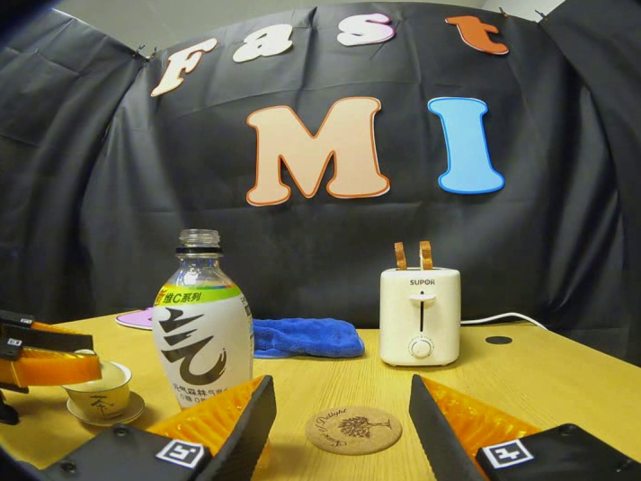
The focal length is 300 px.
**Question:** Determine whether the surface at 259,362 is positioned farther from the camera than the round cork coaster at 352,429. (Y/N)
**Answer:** Y

